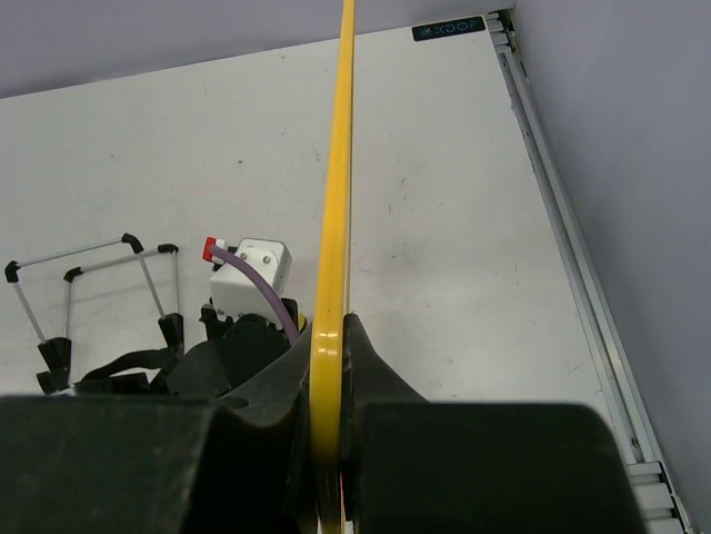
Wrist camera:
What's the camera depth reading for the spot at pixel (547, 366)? About 45.5 cm
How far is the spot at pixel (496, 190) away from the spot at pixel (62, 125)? About 68.3 cm
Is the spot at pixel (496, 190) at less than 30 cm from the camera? No
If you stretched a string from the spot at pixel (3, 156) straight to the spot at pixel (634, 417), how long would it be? About 94.0 cm
